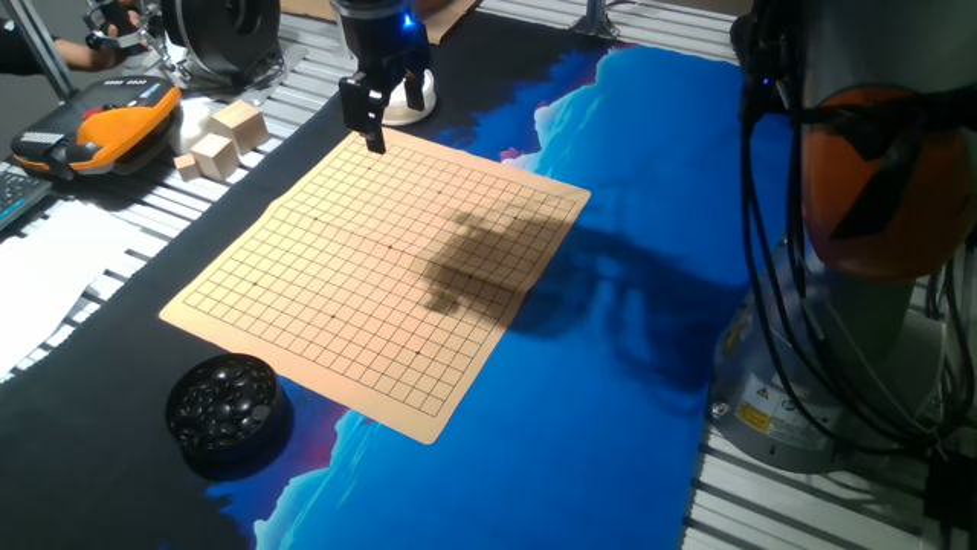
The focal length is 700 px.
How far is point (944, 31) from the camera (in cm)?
43.6
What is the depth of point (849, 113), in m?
0.48
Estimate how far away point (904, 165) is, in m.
0.47
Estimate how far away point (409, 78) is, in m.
0.83
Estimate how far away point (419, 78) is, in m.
0.82
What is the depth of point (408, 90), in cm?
84.6
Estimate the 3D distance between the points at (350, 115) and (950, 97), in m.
0.54
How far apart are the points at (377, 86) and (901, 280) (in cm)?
52.7
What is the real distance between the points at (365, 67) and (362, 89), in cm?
3.1
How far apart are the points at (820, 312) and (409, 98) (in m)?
0.52
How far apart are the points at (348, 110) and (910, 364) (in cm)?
61.3
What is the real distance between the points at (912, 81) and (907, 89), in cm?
0.5
